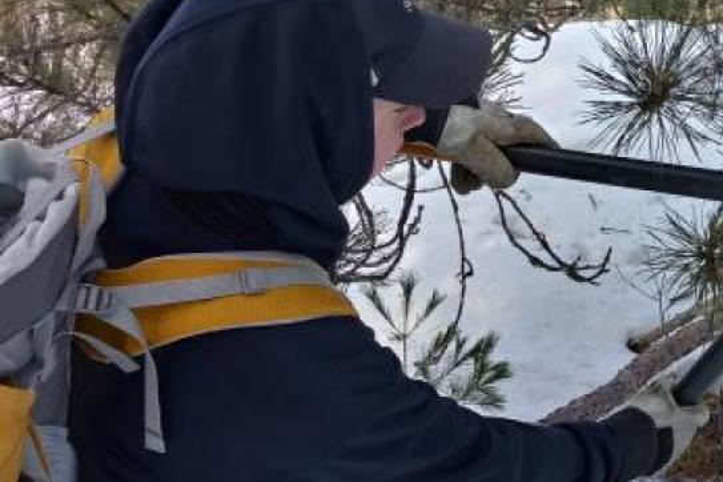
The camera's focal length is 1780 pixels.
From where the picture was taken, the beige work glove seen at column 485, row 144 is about 217.9 centimeters away.
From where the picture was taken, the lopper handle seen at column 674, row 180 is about 209.4 centimeters away.
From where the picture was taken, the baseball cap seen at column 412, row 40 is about 181.6 centimeters away.
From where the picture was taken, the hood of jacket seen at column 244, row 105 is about 167.2 centimeters away.
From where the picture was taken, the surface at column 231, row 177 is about 168.4 centimeters away.
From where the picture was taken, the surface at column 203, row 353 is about 169.5 centimeters away.
